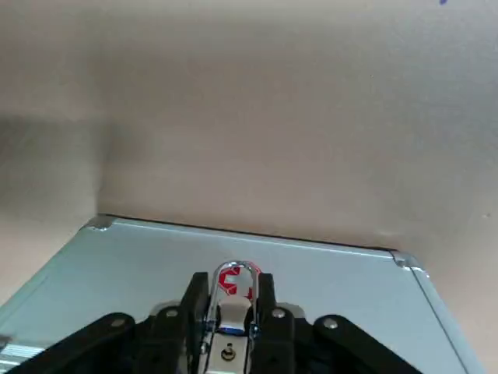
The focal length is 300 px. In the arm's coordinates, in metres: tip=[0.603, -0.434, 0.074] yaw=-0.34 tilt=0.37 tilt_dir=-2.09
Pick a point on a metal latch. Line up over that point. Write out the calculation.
Metal latch: at (232, 299)
Going straight down, the gripper lands at: (234, 289)
Offset right in the image ~ -0.001 m
Offset up in the image ~ -0.003 m
Image right, in the arm's axes = (cos(yaw), sin(yaw)) = (cos(-0.34), sin(-0.34)) = (0.943, -0.333)
Image up, in the arm's axes = (-sin(yaw), cos(yaw)) = (0.333, 0.943)
Move = offset right * image right + offset up * image up = -0.001 * (0.943, -0.333) + (-0.003) * (0.333, 0.943) = (-0.002, -0.002) m
Target = tip + move = (0.603, -0.434) + (-0.002, -0.002) = (0.601, -0.436) m
Length of the move = sqrt((-0.002)**2 + (-0.002)**2) = 0.003 m
Lined up already (within 0.02 m)? 0.003 < 0.02, so yes
